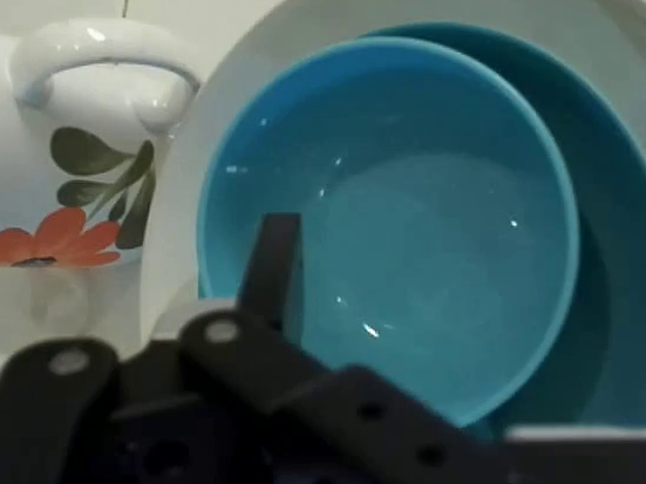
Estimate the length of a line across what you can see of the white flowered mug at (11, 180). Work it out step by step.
Actual size ≈ 7.6 cm
Edges: (10, 265), (15, 37)
Apparent size = √((15 − 10)² + (265 − 37)²) = 228 px
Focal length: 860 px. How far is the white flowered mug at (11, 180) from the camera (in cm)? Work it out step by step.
Depth = focal length × actual size ÷ apparent size = 860 × 7.6 ÷ 228 = 28.7 cm
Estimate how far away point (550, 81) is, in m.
0.22
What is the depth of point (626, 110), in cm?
23.8
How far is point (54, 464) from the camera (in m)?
0.09
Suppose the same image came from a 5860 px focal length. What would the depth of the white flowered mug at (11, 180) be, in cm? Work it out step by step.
Depth = focal length × actual size ÷ apparent size = 5860 × 7.6 ÷ 228 = 195.3 cm
